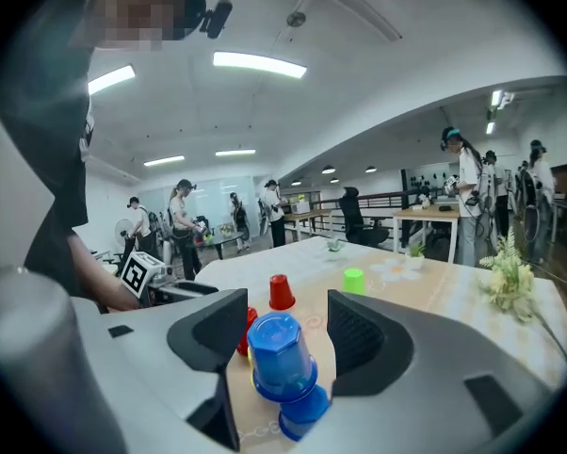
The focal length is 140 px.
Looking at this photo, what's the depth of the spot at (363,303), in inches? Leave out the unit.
2.6
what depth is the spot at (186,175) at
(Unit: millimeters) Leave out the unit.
4291
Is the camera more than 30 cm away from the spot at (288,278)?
yes
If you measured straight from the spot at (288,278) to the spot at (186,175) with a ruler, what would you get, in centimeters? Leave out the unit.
547.0
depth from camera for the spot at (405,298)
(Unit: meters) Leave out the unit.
0.272
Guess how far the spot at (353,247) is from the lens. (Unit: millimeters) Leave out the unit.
695
